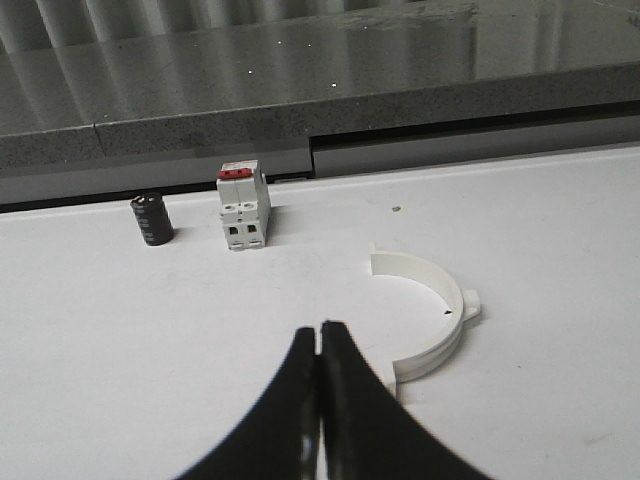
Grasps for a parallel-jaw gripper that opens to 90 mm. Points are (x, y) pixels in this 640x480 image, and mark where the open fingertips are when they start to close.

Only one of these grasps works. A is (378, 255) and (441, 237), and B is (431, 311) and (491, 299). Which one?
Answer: B

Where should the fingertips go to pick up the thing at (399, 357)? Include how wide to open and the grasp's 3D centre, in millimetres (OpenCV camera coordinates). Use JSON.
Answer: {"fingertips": [[433, 306], [490, 302]], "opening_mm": 41, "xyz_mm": [107, 56, 363]}

